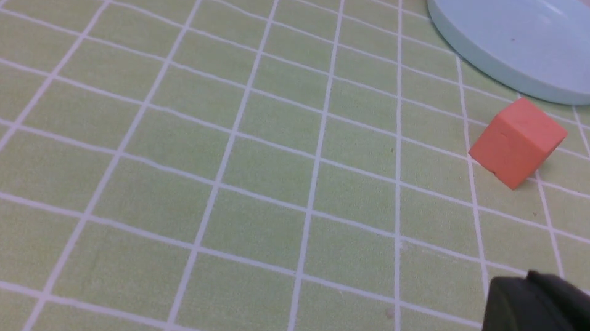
Is the breadth of the salmon cube smaller than 1 cm? Format: JSON
=> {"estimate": false}
Give me the range from the camera to the salmon cube. Report lengths in cm. Format: JSON
=> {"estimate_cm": 31.2}
